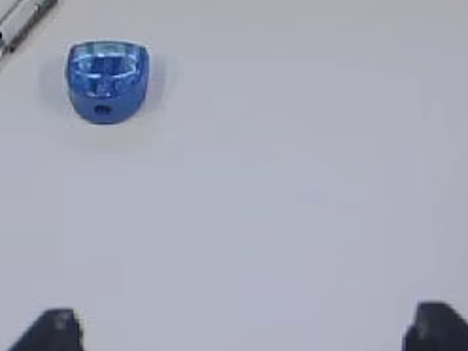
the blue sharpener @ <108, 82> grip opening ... 3.6 cm.
